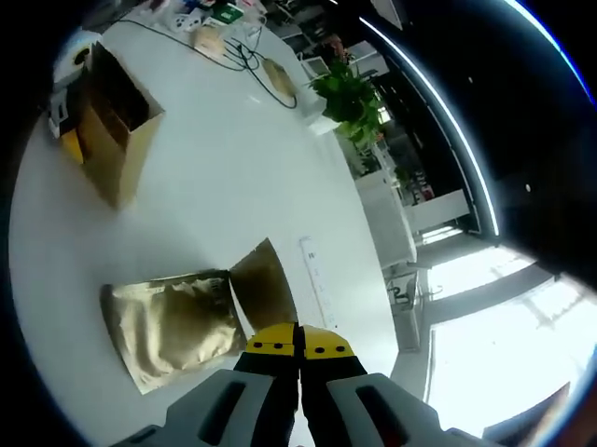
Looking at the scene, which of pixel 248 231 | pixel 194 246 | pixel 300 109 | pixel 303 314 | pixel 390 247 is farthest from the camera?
pixel 390 247

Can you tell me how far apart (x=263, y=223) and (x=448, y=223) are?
540.1 cm

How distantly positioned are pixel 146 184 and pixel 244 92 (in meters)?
0.414

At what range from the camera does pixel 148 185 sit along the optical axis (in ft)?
0.666

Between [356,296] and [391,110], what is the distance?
549.8cm

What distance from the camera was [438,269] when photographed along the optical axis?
3.123 m

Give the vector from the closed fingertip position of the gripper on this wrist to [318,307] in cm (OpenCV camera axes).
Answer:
(1.5, 12.8, 30.8)

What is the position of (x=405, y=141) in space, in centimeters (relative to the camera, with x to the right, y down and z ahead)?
(266.0, -239.4, 452.8)

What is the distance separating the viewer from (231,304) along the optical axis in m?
0.234

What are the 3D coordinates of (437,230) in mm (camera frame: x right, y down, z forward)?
(3366, 34, 4318)

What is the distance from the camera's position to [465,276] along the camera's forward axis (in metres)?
2.485

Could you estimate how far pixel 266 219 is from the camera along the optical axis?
1.271 ft

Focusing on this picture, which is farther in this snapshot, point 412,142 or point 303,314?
point 412,142

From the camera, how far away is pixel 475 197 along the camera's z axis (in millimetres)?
3227

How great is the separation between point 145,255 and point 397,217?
1089 millimetres

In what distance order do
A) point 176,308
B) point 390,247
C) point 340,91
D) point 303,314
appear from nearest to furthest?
1. point 176,308
2. point 303,314
3. point 340,91
4. point 390,247

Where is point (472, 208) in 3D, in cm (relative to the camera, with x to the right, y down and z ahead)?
(397.6, -50.7, 352.8)

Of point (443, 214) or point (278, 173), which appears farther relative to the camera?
point (443, 214)

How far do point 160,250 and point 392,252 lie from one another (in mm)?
1044

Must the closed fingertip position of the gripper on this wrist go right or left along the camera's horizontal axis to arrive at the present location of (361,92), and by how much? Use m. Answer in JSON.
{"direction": "right", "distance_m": 0.179}

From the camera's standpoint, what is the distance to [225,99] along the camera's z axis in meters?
0.374

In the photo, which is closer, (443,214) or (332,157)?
(332,157)

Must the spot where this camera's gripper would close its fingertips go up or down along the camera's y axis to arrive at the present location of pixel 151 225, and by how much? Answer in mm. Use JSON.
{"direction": "up", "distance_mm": 60}

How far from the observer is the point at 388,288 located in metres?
2.211

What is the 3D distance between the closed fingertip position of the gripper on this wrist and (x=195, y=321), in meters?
0.161

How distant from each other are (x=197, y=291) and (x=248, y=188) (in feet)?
0.748

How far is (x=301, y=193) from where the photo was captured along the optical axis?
1.742 feet
